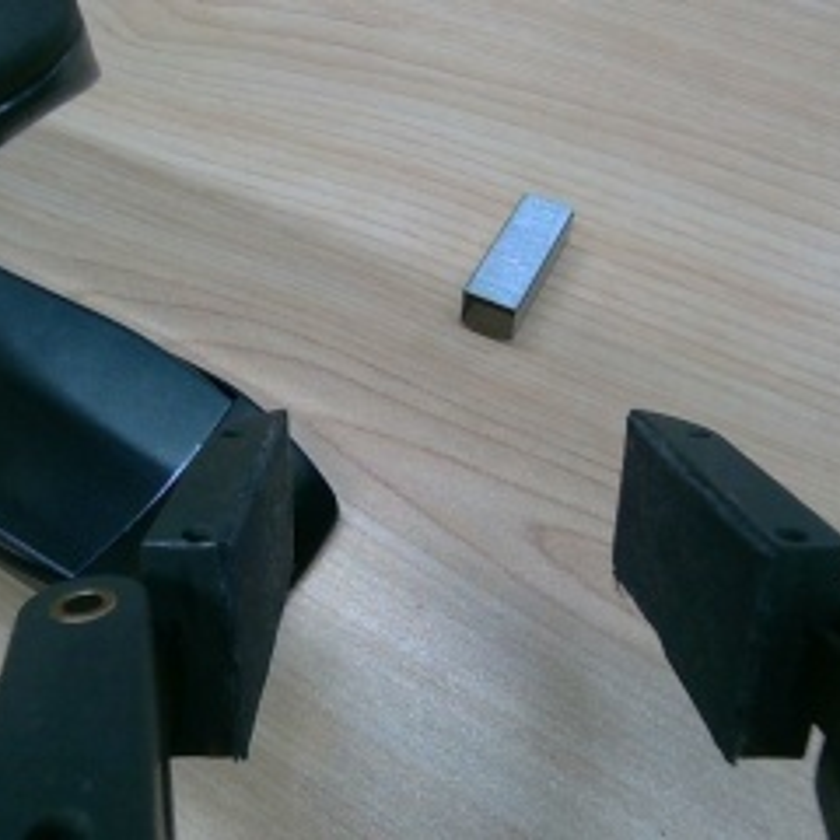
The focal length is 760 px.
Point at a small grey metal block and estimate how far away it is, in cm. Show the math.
Position in the image: (502, 288)
Edges: (490, 251), (542, 280)
Size in the image = √((542 − 490)² + (280 − 251)²) = 60 px
Physical size ≈ 1.3 cm
Depth = focal length × physical size / size in the image = 760 × 1.3 / 60 = 16.5 cm
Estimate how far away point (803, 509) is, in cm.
7.4
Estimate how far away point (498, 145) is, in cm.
20.4
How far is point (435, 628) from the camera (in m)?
0.13
